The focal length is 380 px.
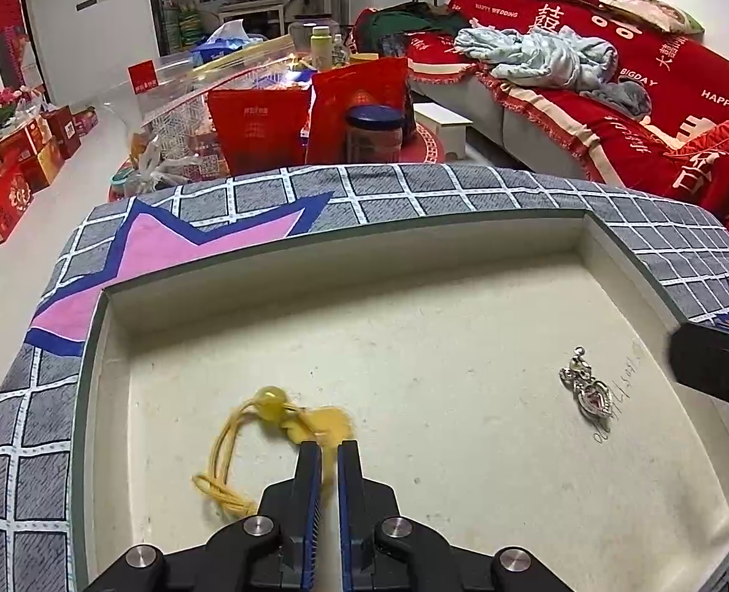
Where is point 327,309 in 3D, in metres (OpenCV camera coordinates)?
(-0.018, 0.007, 0.185)

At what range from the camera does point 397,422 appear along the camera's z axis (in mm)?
144

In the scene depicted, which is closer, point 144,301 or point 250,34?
point 144,301

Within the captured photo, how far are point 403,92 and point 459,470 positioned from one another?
26.49 inches

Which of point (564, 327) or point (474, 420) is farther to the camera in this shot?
point (564, 327)

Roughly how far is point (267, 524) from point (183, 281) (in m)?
0.124

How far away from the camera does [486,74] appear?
1.302 metres

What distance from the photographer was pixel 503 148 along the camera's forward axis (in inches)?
56.55

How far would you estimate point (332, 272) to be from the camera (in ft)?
0.606

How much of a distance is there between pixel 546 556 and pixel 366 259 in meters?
0.156

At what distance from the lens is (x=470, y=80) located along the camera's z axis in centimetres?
140.0

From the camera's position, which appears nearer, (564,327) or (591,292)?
(564,327)

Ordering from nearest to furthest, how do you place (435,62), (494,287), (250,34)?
1. (494,287)
2. (250,34)
3. (435,62)

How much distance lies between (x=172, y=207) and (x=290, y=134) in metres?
0.328

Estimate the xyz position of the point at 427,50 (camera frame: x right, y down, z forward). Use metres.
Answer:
(0.355, -1.318, 1.693)

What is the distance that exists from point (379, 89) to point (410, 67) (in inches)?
61.74

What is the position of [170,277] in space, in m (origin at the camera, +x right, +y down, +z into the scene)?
(-0.088, -0.011, 0.158)

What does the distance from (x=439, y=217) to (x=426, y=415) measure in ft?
0.328

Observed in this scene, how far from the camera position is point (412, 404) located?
151mm

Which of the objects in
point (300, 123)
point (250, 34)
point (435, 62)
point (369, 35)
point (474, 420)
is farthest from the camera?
point (369, 35)

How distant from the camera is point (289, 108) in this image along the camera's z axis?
504 millimetres

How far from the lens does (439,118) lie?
148.0cm

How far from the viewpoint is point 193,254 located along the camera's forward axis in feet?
0.742
